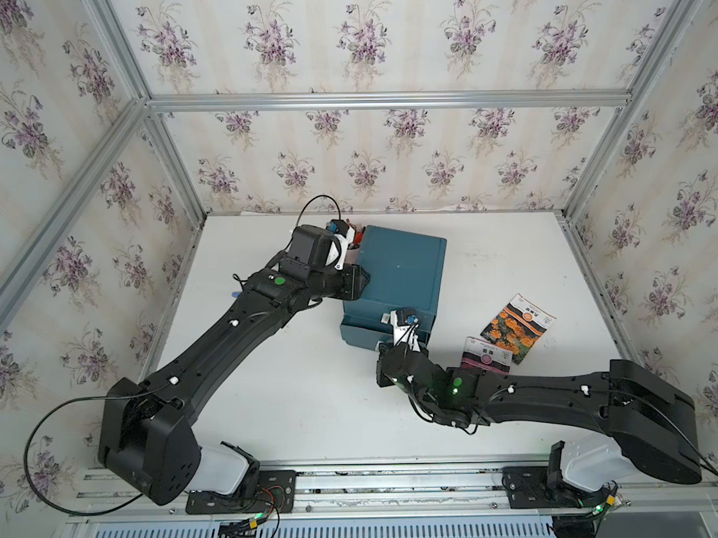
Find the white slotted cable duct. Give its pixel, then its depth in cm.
(527, 528), 71.4 cm
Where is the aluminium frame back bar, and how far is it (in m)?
(311, 98), 0.969 m
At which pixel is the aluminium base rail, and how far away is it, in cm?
(377, 487), 76.4 cm
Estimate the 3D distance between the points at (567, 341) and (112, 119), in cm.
117.3
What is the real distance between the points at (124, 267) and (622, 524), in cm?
115.2
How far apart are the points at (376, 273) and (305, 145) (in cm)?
47.6
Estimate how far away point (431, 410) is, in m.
0.605
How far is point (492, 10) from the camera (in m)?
0.846
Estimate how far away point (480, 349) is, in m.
0.936
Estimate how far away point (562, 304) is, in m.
1.035
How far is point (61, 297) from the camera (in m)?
0.725
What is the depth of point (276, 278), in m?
0.576
